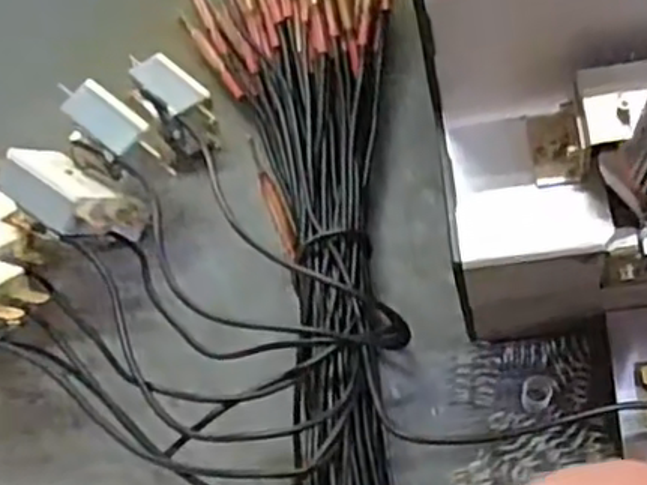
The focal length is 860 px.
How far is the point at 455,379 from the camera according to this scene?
1.080 feet

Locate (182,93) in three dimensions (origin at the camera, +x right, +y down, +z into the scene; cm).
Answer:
(-5.8, -6.3, 38.4)

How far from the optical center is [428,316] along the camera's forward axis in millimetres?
352

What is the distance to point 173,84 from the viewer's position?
387mm

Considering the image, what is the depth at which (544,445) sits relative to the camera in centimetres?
30.7

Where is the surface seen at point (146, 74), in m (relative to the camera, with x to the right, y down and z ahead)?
(-0.075, -0.072, 0.391)

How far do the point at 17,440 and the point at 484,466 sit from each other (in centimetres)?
19.0

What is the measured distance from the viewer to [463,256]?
269 mm

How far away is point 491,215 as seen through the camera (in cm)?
27.3

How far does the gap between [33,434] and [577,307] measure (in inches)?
8.79

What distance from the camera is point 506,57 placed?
0.945 feet

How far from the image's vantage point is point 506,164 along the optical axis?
0.910 ft

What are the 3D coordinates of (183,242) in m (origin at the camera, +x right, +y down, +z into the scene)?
(-0.059, 0.000, 0.385)

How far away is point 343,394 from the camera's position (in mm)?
308

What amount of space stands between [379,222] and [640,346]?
0.125m

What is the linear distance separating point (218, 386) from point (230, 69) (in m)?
0.147
